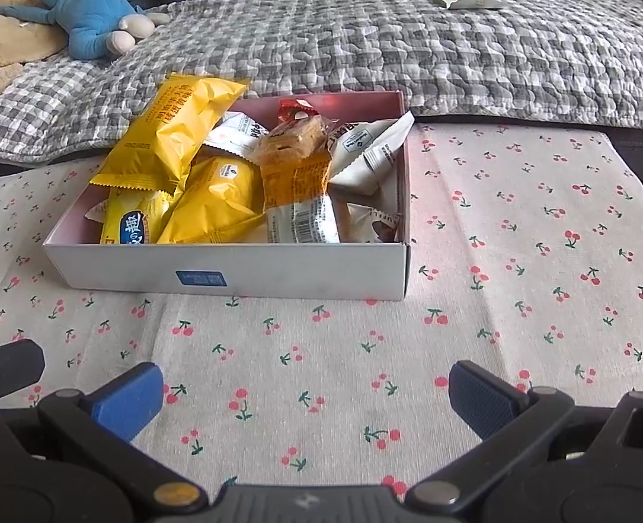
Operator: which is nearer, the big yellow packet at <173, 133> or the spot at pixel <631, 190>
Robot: That's the big yellow packet at <173, 133>.
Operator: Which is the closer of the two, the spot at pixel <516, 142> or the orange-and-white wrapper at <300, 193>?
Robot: The orange-and-white wrapper at <300, 193> sits closer.
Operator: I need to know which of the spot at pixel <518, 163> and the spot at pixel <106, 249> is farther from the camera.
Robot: I'd go with the spot at pixel <518, 163>.
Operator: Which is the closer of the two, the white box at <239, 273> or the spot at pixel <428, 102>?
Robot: The white box at <239, 273> is nearer.
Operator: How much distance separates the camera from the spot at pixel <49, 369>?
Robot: Depth: 25.9 centimetres.
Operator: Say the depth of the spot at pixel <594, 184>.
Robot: I'd say 32.1 centimetres.
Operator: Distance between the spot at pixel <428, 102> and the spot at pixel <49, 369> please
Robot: ~38.8 centimetres
